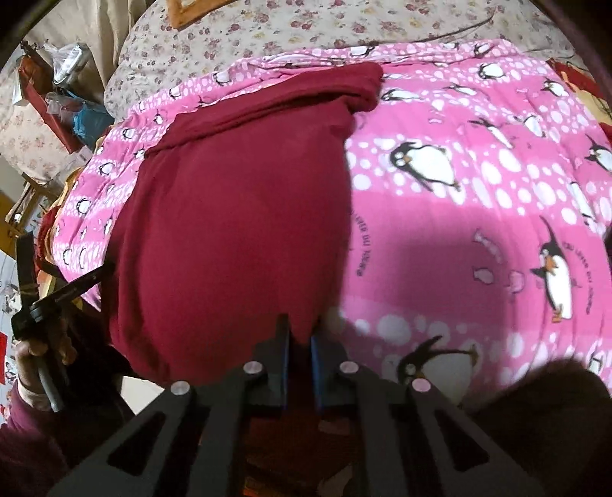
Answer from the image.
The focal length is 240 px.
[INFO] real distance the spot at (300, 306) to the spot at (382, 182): 99 millimeters.
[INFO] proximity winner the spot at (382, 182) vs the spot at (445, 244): The spot at (445, 244).
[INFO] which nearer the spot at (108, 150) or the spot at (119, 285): The spot at (119, 285).
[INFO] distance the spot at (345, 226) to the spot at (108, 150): 764 millimeters.
